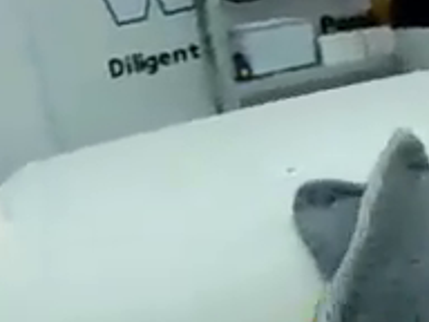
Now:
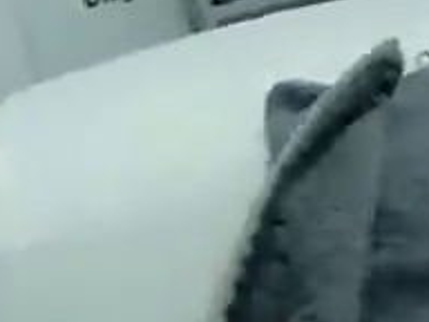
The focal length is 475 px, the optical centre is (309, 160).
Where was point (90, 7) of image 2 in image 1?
[114, 78]
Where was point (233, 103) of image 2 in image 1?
[263, 192]
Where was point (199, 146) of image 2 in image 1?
[224, 244]
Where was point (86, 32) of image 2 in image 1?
[107, 103]
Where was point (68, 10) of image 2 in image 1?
[91, 78]
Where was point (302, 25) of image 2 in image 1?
[330, 109]
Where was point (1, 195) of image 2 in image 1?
[9, 278]
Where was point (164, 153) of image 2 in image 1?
[185, 249]
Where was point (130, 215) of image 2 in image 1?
out of view
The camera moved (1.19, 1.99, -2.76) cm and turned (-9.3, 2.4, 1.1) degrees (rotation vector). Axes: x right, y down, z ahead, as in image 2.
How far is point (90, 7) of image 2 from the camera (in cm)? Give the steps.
Match in image 1: (114, 78)
Lens distortion: too large to triangulate
Estimated depth ≈ 236.0 cm
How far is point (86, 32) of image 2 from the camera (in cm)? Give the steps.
Match in image 1: (107, 103)
Lens distortion: too large to triangulate
Estimated depth ≈ 238.3 cm
